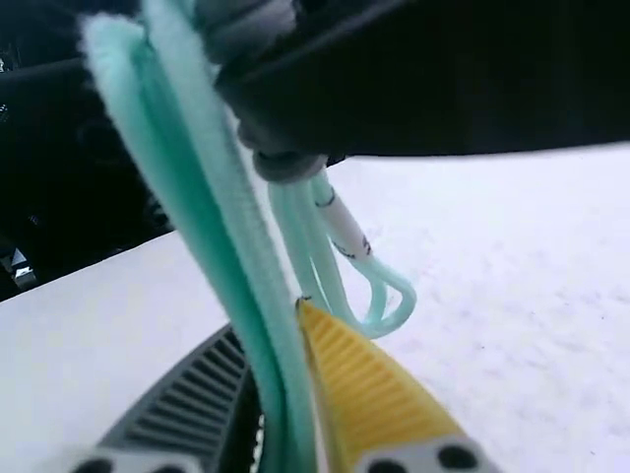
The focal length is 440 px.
I'd like the distance from the camera to the surface at (110, 371). In meters, please. Digits only.
0.349

From where this photo was taken, how far away is the surface at (418, 263) in meters? Digits only.
0.375

Does the surface at (293, 438) appear closer to the camera than the surface at (167, 289) in this picture? (Y/N)
Y.

How far from the surface at (573, 244) is the surface at (481, 294) in meters? Digits only.
0.091

Estimate the distance from the camera to the surface at (481, 294). In meters, please. Digits only.
0.328

The surface at (573, 244) vs the surface at (268, 422): is the first one farther from the camera? (Y/N)
Y.

